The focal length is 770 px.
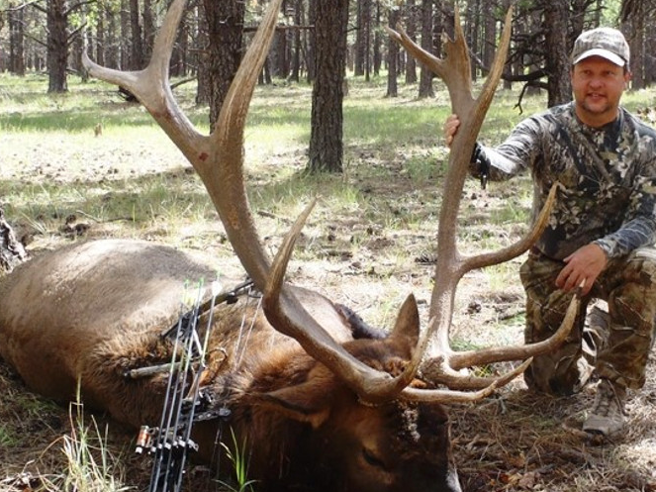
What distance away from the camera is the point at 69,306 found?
4.15 metres

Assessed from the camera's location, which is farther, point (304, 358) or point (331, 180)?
point (331, 180)

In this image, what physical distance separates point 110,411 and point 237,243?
1.14 m

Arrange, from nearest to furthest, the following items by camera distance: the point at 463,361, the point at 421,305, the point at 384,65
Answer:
the point at 463,361
the point at 421,305
the point at 384,65

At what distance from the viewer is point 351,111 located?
20781mm

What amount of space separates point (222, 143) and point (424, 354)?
3.90 ft

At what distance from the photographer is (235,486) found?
3287 mm

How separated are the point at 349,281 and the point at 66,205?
3990mm

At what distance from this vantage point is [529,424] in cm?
377

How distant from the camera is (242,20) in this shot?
10132 mm

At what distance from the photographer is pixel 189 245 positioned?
22.4ft

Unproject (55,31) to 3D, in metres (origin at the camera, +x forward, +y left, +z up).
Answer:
(27.53, 9.53, 7.56)

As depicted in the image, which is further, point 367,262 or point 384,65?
point 384,65

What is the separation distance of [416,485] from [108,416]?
5.68ft

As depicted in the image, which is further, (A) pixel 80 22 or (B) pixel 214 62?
(A) pixel 80 22

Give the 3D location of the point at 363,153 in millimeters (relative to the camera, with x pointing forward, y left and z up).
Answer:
(12276, -572, 1474)

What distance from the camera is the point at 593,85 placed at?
12.3 feet

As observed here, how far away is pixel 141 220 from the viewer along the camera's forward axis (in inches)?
302

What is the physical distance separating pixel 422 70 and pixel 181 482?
82.0 ft

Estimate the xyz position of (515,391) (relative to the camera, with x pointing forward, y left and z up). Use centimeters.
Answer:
(412, -101, -78)

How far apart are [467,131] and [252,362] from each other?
1420 millimetres

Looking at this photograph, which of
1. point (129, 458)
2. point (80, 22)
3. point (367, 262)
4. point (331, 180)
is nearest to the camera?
point (129, 458)

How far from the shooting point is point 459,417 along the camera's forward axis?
3.80 metres
